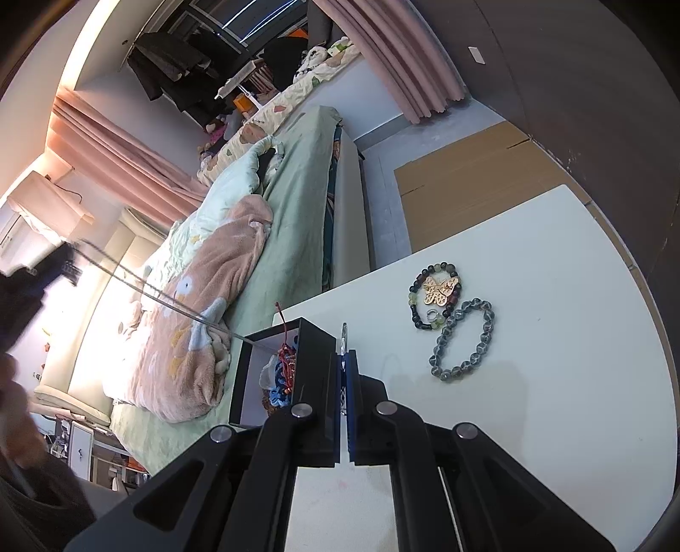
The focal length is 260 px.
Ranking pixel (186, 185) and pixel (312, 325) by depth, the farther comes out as pixel (186, 185).
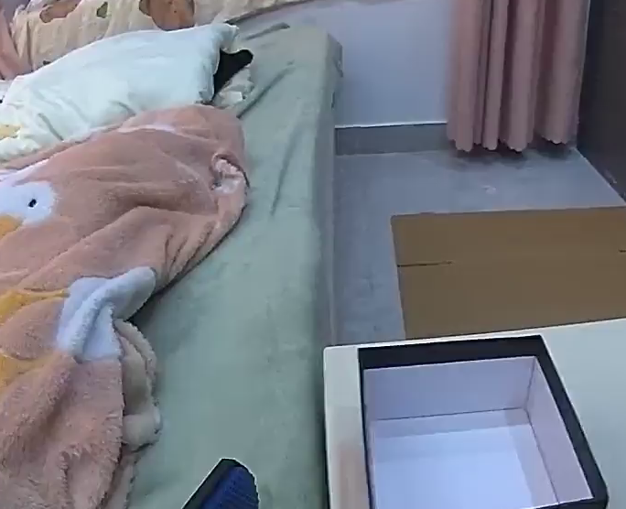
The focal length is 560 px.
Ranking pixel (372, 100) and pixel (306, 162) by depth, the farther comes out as pixel (372, 100).
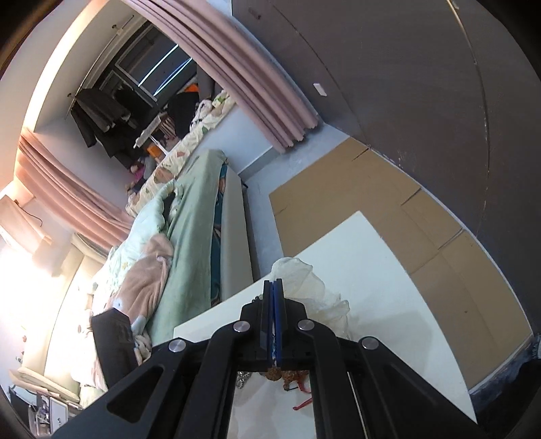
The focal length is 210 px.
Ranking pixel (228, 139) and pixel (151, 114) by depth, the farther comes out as pixel (151, 114).
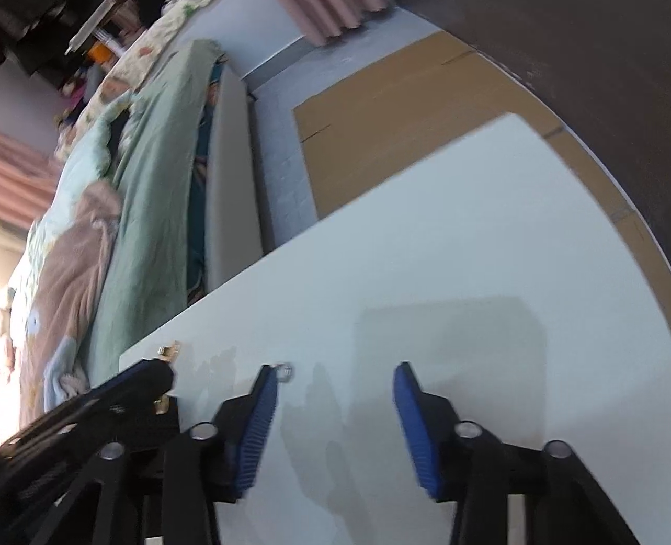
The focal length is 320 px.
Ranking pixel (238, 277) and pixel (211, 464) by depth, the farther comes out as pixel (238, 277).
